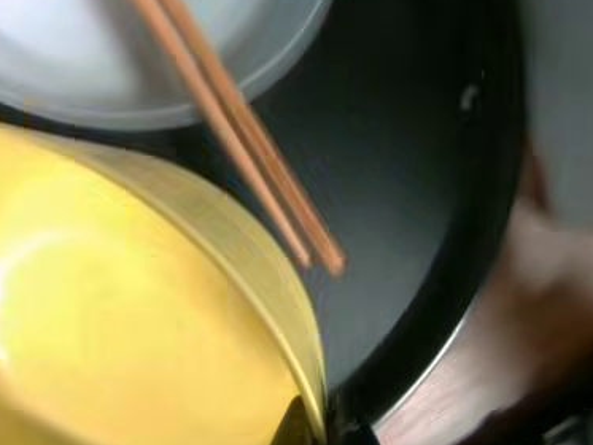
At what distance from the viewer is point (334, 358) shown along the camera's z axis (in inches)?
10.21

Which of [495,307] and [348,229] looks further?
[495,307]

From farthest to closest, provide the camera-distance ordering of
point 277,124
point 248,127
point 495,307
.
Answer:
1. point 495,307
2. point 277,124
3. point 248,127

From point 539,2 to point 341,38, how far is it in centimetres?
11.2

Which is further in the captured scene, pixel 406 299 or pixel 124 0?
pixel 406 299

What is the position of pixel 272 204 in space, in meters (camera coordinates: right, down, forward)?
(-0.009, -0.007, 0.207)

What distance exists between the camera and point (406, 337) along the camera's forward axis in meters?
0.27

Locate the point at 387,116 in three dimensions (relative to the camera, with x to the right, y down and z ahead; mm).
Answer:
(46, -53, 261)

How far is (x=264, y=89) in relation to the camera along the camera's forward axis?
22.3 cm

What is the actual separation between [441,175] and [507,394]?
147 millimetres

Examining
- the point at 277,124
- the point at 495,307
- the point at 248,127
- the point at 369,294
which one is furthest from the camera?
the point at 495,307

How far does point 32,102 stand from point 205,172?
70mm

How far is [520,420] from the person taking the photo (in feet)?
1.03

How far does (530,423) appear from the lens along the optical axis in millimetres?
317

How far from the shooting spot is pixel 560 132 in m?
0.28

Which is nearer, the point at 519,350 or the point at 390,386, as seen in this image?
the point at 390,386

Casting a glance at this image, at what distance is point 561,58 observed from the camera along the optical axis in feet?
0.87

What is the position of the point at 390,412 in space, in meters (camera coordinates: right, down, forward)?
(0.048, 0.096, 0.255)

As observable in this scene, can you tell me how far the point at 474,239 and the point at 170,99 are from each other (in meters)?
0.17

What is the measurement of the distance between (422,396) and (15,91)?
0.24m

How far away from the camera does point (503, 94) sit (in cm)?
27.2

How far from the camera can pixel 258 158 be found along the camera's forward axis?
204 millimetres

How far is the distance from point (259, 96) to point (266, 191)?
0.05 m
